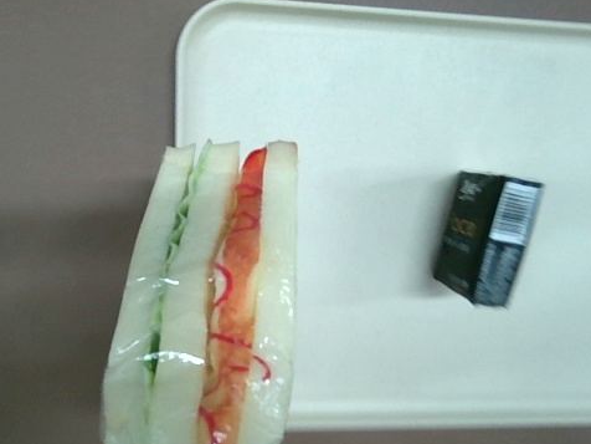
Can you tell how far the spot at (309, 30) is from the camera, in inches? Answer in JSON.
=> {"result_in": 11.5}
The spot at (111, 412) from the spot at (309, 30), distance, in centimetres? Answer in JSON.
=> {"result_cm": 24.8}
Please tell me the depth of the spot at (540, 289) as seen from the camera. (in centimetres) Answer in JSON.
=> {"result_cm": 34.0}
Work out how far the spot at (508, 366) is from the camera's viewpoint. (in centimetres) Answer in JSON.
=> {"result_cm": 34.5}
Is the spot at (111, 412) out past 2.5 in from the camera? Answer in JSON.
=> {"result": true}
